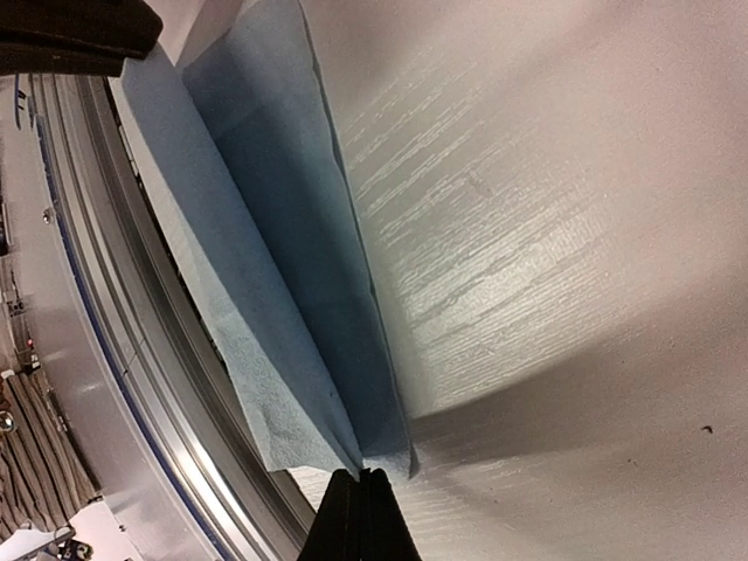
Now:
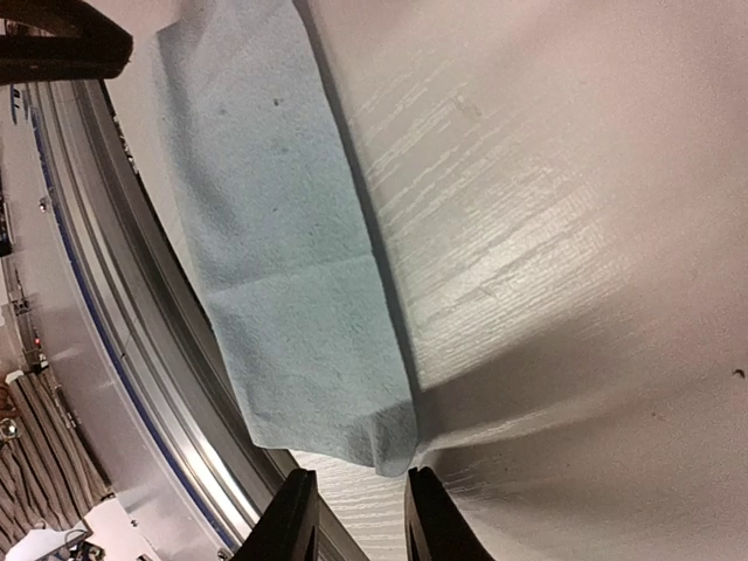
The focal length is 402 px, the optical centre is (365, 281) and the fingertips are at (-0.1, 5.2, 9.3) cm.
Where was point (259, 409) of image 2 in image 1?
[277, 428]
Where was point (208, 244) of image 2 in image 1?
[216, 269]
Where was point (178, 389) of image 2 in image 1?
[178, 402]
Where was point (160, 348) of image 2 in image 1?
[160, 358]
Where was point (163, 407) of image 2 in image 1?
[162, 418]
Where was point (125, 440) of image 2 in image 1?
[119, 446]
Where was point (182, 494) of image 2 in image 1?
[177, 504]
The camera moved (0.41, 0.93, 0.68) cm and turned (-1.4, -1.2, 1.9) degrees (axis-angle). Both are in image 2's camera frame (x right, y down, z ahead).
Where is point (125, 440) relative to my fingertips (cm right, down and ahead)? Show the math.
Same point in image 1: (119, 446)
Lens distortion: too large to triangulate
Depth by eye ≈ 23.8 cm
Right of the camera ≈ -17.2 cm
Down from the camera ≈ 11.4 cm
From the fingertips = (right, down, depth) - fingertips = (-17.2, 11.4, 23.8) - (-0.1, 5.2, 9.3) = (-17.1, 6.2, 14.5) cm
Would the fingertips close on that exact spot? no
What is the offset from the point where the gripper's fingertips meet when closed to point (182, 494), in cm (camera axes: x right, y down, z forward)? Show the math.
Same point in image 1: (177, 504)
Lens distortion: too large to triangulate
Depth by eye ≈ 18.4 cm
Right of the camera ≈ -10.0 cm
Down from the camera ≈ 11.7 cm
From the fingertips = (right, down, depth) - fingertips = (-10.0, 11.7, 18.4) - (-0.1, 5.2, 9.3) = (-9.9, 6.5, 9.1) cm
Would the fingertips close on that exact spot? no
